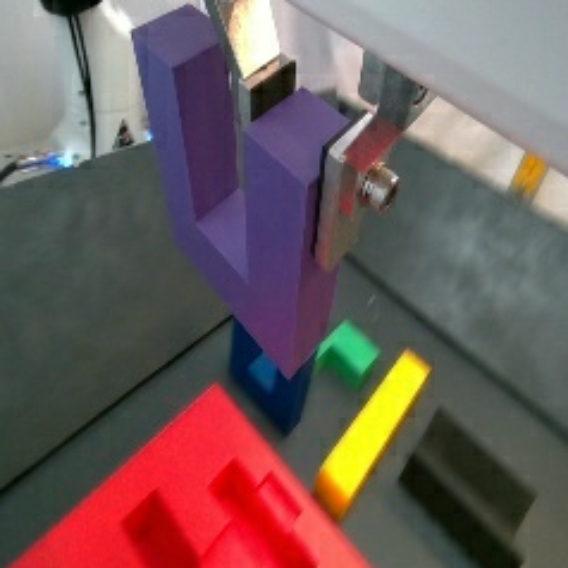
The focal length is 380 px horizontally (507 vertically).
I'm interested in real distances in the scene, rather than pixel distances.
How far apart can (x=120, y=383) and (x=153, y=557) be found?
15.6 cm

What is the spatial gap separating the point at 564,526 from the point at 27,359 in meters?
0.609

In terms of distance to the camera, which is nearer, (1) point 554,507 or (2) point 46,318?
(2) point 46,318

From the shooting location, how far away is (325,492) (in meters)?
0.395

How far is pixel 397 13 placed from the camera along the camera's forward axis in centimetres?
7.0

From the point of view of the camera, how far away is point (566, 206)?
0.632m

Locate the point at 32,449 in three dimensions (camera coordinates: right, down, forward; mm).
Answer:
(-254, 126, 366)

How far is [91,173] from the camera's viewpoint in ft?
1.376

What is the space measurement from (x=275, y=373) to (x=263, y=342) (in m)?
0.247

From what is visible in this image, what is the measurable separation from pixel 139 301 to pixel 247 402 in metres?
0.161

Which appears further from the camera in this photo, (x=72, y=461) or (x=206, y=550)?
(x=72, y=461)

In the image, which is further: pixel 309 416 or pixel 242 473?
pixel 309 416

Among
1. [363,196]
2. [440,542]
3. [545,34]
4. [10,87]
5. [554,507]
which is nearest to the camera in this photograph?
[545,34]

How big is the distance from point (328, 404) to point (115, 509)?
0.871 ft

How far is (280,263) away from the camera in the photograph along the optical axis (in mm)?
143

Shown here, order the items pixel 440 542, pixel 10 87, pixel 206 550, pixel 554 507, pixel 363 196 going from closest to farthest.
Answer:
pixel 363 196 < pixel 206 550 < pixel 440 542 < pixel 554 507 < pixel 10 87

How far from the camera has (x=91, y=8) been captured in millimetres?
472

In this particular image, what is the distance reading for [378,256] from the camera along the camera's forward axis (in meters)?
0.664

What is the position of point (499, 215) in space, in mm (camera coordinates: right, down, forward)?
(345, -81, 601)

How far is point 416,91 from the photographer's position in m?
0.097

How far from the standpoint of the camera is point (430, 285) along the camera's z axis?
623 millimetres

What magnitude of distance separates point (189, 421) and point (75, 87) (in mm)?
401

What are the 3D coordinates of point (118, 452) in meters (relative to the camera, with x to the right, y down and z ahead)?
(-0.179, 0.137, 0.397)
